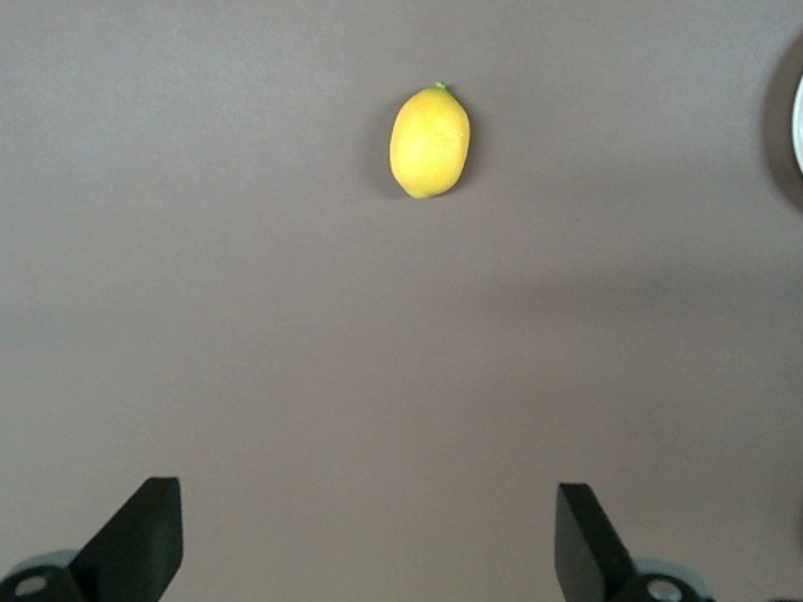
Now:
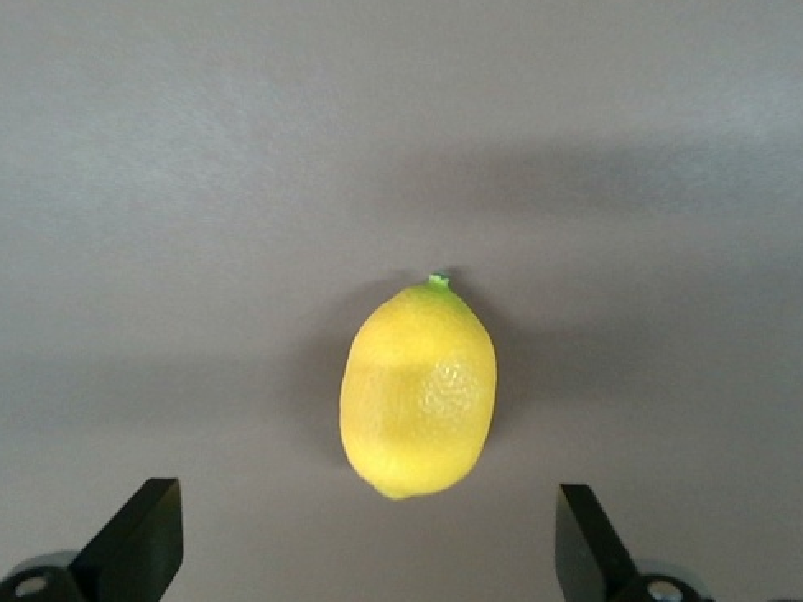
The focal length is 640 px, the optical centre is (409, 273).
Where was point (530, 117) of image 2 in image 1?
out of view
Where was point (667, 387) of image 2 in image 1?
[568, 149]
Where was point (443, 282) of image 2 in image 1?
[442, 86]
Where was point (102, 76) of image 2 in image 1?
out of view
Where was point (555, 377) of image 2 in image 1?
[506, 143]
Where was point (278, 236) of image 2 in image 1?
[357, 63]
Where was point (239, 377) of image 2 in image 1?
[335, 143]
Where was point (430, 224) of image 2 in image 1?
[437, 56]
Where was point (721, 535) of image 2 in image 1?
[601, 237]
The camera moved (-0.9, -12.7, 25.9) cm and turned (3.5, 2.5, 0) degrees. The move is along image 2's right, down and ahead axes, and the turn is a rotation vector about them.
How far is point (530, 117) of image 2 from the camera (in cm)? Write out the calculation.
Same point in image 1: out of view, so can't triangulate
Depth ≈ 27.9 cm
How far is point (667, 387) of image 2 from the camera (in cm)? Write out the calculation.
Same point in image 1: (568, 149)
Lens distortion: small
Corrected for the turn = (568, 149) rotated by (-3.5, -2.5, 0) degrees = (537, 190)
Shift in y = 190 − 387 = -197 px
Pixels from centre = 190 − 273 = -83 px
Depth = (focal length × move down − pixels from centre × move ahead) / shift = (640 × (-12.7) − (-83) × 25.9) / (-197) = (-8128 − (-2149.7)) / (-197) = -5978.3 / (-197) = 30.3 cm
